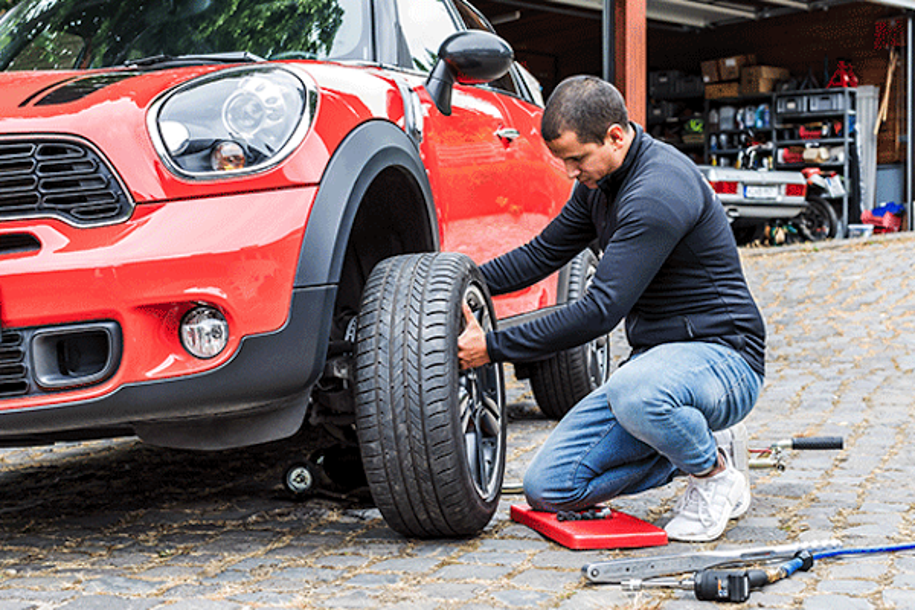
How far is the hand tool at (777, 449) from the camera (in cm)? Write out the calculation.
Edge pixels: (748, 464), (843, 439)
Real size across the line of sight ~ 31.8 cm
Size in pixels = sqrt((843 - 748)**2 + (464 - 439)**2) = 98 px
Focal length ~ 1140 px
Distance from the camera = focal length * real size / size in pixels = 1140 * 31.8 / 98 = 369.9 cm
